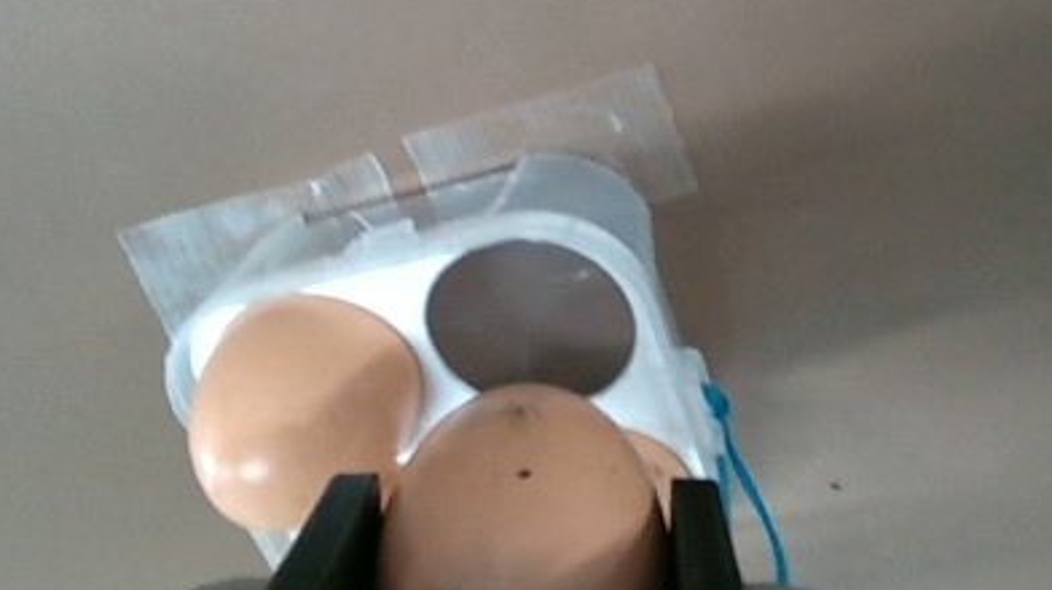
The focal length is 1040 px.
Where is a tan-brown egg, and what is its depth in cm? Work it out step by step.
Location: (312, 387)
Edges: (265, 527), (340, 301)
Size in pixels = √((340 − 265)² + (527 − 301)²) = 238 px
Physical size ≈ 4.5 cm
Depth = focal length × physical size ÷ size in pixels = 1040 × 4.5 ÷ 238 = 19.7 cm
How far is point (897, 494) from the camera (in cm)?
25.4
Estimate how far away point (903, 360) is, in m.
0.24
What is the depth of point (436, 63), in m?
0.22
